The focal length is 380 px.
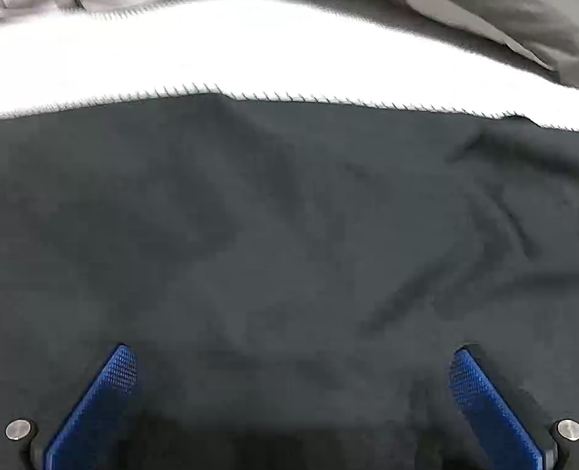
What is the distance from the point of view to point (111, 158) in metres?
0.213

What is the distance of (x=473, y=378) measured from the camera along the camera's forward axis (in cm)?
8.9

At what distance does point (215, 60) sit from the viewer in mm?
400

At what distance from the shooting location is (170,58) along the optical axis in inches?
16.06

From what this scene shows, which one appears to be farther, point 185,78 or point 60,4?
point 60,4

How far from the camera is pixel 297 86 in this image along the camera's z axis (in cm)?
35.9

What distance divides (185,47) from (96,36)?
0.610ft

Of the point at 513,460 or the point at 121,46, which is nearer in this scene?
the point at 513,460

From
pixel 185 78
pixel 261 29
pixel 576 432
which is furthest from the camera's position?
pixel 261 29

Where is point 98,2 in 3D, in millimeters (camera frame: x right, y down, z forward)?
(-353, -433, 542)

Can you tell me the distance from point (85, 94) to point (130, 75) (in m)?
0.059

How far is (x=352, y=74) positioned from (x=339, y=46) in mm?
80

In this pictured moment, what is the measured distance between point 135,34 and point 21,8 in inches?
16.30

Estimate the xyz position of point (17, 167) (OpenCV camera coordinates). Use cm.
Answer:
(-19.7, -5.0, 22.1)

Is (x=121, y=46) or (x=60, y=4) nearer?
(x=121, y=46)

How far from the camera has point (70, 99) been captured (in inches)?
13.72

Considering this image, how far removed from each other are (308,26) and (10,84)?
0.426 m

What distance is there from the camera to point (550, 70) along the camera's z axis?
1.480ft

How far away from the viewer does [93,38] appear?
47.0 centimetres

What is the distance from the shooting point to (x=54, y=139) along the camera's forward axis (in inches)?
9.46

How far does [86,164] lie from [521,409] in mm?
248

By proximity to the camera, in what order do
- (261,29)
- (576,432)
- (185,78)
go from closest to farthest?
(576,432) → (185,78) → (261,29)

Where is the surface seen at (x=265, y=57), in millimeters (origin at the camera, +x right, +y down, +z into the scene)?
(-27, -205, 405)
